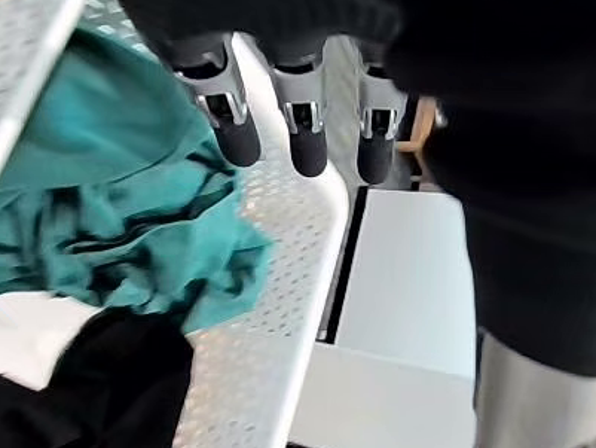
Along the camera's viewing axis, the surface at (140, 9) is 8 centimetres out.
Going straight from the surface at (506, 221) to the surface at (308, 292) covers 29 centimetres.
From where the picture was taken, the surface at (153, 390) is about 31 centimetres away.
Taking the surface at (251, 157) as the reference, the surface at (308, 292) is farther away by 19 centimetres.
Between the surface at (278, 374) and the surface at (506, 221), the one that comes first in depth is the surface at (506, 221).
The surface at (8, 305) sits 27 centimetres from the camera.
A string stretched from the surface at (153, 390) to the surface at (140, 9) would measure 28 centimetres.
